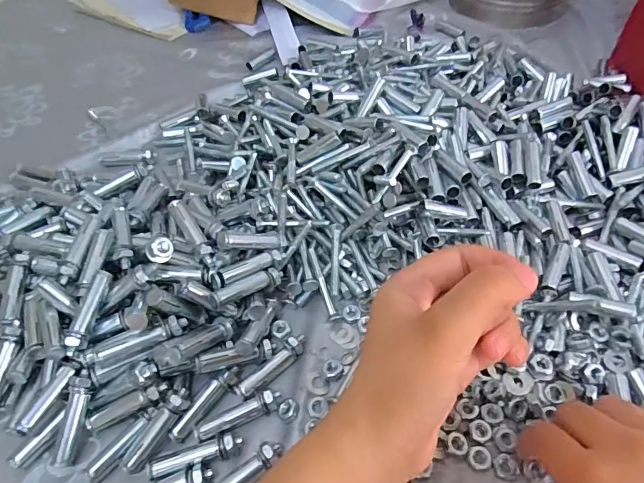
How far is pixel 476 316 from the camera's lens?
0.18 metres

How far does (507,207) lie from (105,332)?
11.87 inches

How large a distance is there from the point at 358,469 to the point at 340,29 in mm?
512

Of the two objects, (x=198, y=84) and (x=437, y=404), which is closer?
(x=437, y=404)

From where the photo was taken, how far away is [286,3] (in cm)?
56.6

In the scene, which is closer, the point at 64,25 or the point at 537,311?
the point at 537,311

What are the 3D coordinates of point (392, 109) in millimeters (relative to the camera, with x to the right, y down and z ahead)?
(62, -115, 402)

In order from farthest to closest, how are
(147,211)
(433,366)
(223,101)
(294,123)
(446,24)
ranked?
(446,24) → (223,101) → (294,123) → (147,211) → (433,366)

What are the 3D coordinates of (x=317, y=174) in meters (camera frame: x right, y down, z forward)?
(-0.003, -0.052, 0.361)

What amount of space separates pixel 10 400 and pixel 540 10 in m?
0.67

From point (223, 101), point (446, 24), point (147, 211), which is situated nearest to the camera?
point (147, 211)

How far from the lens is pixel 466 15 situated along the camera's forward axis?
1.893 ft

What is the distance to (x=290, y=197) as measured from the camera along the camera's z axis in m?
0.37

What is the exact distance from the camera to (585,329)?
0.30m

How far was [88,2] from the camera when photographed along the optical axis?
2.064 ft

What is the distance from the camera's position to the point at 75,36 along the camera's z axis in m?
0.59

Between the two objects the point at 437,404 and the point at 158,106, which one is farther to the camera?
the point at 158,106

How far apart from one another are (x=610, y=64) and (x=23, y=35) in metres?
0.70

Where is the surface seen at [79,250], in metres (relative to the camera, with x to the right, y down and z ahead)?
(-0.165, 0.006, 0.317)

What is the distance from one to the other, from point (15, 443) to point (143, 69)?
421mm

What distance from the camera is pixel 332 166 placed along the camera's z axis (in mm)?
370

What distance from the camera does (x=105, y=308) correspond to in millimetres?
301

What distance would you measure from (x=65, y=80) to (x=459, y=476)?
1.846ft
